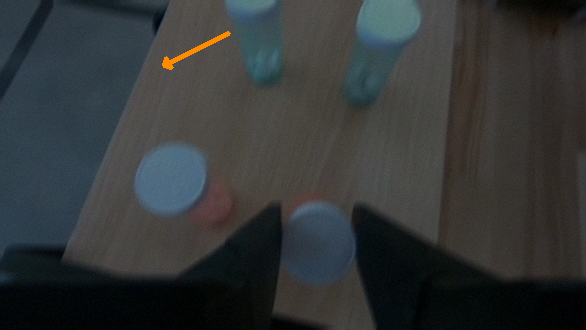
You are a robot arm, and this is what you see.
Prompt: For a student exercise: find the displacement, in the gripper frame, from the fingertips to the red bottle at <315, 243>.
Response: left: 0.3 centimeters, down: 0.2 centimeters and back: 1.2 centimeters

